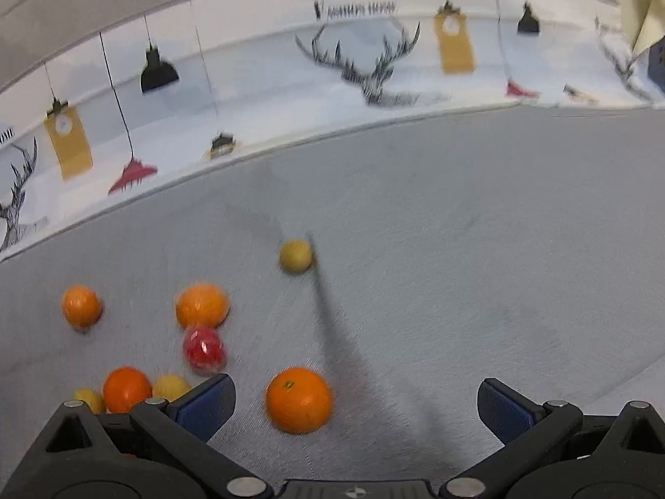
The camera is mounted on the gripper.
What's the camera's distance to the small orange at column 82, row 307? (Unit: inches) Reply in plain English.
=> Somewhere near 10.1 inches.
need width of the orange fruit at column 299, row 399
(Unit: inches) Reply in plain English.
=> I'd put it at 1.5 inches.
Estimate depth: the yellow fruit at column 168, row 386. (Unit: inches) Reply in plain English.
=> Roughly 8.2 inches from the viewpoint.
